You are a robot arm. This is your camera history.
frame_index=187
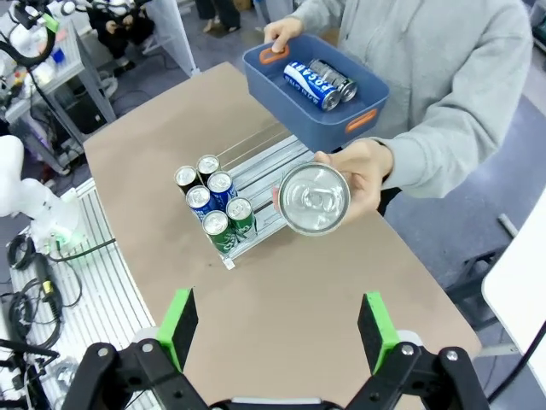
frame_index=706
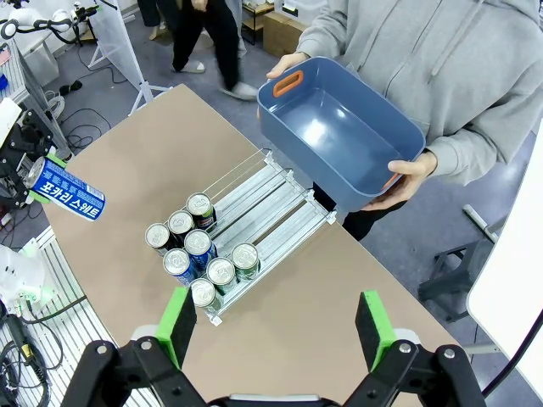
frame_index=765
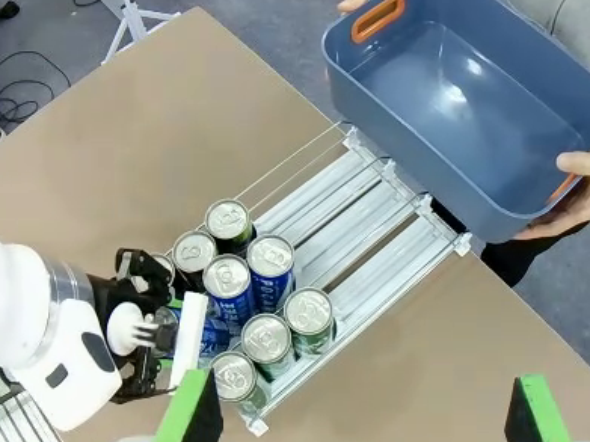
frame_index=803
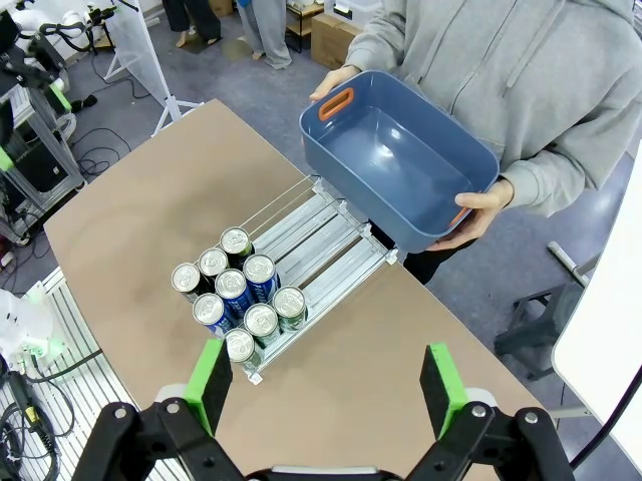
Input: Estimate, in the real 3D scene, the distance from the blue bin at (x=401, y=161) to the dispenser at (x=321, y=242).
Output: 24.5 cm
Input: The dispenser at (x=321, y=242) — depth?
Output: 74.9 cm
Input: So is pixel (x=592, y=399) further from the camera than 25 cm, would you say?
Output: yes
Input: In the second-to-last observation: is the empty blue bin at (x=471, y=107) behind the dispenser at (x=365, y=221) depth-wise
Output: no
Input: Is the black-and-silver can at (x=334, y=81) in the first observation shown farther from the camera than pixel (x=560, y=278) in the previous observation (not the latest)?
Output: no
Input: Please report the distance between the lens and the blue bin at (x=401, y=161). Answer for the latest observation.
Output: 59.8 cm
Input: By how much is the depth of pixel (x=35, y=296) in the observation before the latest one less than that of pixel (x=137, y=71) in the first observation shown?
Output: 202.9 cm
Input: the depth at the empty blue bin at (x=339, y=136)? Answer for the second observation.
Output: 59.6 cm
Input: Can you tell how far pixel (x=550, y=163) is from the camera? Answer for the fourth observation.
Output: 51.3 cm
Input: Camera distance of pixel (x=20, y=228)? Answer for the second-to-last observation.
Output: 78.8 cm
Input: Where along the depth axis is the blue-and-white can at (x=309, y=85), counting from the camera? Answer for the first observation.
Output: 59.4 cm
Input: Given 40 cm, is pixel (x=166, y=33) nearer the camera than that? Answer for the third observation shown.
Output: no
